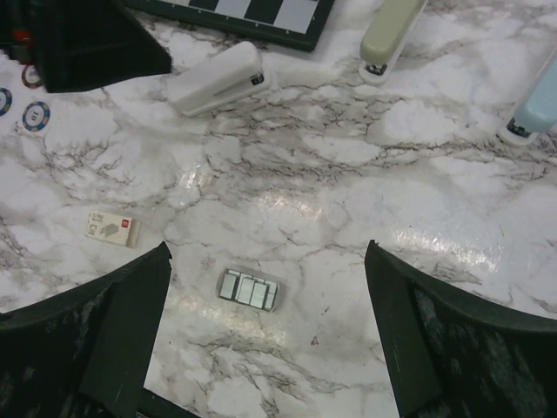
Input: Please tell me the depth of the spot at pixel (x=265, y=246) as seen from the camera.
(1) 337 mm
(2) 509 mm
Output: 1
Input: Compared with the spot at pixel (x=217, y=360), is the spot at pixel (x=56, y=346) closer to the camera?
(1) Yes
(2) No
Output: 1
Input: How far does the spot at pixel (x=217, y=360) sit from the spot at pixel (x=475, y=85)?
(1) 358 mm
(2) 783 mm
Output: 1
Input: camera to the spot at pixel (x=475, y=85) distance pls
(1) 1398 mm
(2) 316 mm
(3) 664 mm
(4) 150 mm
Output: 2
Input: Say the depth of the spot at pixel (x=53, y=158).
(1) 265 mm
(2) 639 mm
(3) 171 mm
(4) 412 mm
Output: 4
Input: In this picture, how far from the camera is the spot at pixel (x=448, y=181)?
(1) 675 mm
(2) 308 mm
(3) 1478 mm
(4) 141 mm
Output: 2
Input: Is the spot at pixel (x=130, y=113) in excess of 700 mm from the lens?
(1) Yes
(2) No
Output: 2
